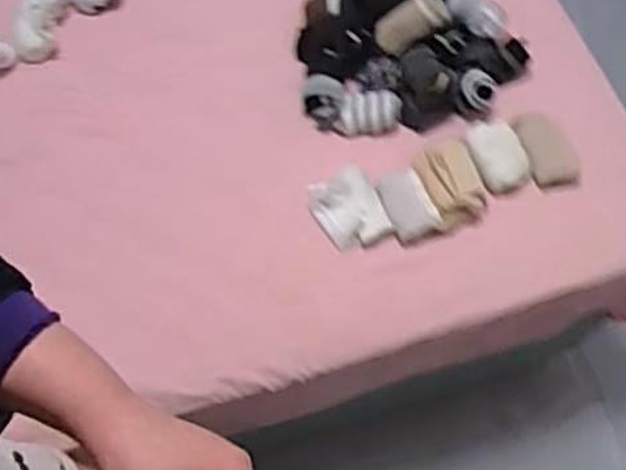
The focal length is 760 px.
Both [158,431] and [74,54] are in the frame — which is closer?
[158,431]

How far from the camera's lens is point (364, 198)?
1.073m

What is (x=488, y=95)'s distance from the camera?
3.639 ft

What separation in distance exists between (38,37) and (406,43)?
1.823 ft

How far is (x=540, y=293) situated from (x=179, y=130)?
0.562 meters

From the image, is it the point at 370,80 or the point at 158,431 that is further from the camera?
the point at 370,80

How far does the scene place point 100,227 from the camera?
1.019 meters

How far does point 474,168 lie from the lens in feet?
3.551

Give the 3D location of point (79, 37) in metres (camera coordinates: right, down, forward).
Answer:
(-0.369, -0.312, 1.188)

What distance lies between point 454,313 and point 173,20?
0.637 m

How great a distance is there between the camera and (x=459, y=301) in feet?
3.316

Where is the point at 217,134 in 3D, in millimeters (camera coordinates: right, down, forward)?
(-142, -149, 1123)

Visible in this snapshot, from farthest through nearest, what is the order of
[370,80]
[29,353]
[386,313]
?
[370,80], [386,313], [29,353]

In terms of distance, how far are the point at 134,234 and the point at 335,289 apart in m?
0.280

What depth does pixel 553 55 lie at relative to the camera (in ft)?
3.898

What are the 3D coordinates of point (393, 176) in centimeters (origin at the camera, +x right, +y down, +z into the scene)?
(11.2, -8.2, 107.5)

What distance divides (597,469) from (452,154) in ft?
2.956

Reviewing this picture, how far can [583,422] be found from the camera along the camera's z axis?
1.662 m

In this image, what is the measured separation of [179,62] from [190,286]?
14.83 inches

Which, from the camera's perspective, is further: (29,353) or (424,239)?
(424,239)

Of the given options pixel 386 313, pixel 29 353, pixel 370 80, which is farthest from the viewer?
pixel 370 80

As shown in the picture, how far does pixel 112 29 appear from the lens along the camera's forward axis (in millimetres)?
1195

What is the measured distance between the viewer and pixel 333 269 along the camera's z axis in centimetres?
102.5
